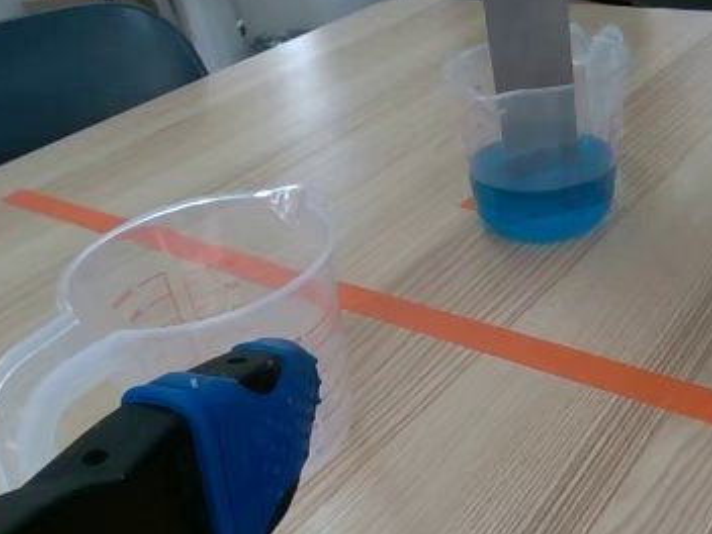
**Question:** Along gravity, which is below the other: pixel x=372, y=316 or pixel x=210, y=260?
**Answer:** pixel x=372, y=316

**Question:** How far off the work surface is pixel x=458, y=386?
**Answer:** approx. 0.0 cm

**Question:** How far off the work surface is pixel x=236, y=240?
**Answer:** approx. 7.4 cm

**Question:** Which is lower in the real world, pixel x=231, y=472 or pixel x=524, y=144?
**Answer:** pixel x=524, y=144

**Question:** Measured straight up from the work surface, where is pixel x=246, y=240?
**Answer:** approx. 7.4 cm

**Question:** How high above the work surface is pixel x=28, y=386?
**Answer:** approx. 7.5 cm

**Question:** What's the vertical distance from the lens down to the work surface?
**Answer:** approx. 20.7 cm

